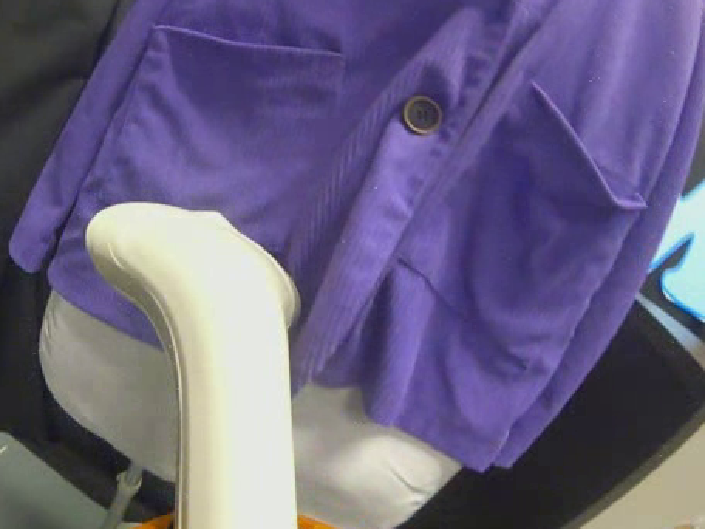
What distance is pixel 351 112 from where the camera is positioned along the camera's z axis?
26.0cm

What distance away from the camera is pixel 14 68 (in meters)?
0.60

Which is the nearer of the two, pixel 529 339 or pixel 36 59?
pixel 529 339

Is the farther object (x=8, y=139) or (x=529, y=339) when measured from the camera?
(x=8, y=139)

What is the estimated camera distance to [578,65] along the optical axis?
25.1 cm

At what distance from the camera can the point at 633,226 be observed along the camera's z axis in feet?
0.92

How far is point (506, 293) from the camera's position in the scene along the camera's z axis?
280 mm

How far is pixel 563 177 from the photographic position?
26.0 centimetres

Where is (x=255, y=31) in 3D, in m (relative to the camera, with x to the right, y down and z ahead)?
(-0.046, -0.151, 0.255)

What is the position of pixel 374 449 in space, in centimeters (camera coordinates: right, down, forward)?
(1.7, 12.3, 28.2)

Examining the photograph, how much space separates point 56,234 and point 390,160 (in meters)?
0.21

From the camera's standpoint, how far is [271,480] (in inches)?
4.30

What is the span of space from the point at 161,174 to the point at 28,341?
2.588 feet

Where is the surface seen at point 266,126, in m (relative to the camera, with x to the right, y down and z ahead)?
(-0.044, -0.087, 0.265)

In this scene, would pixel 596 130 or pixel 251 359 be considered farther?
pixel 596 130

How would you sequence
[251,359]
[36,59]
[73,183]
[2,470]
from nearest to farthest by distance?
[251,359]
[73,183]
[36,59]
[2,470]

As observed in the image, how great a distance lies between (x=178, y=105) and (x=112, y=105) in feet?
0.16

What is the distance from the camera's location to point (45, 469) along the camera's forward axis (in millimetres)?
926

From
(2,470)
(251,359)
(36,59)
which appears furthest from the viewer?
(2,470)

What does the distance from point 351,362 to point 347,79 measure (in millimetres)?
174

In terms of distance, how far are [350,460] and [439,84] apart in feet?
0.80

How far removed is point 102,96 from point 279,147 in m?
0.12

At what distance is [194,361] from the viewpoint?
126 mm
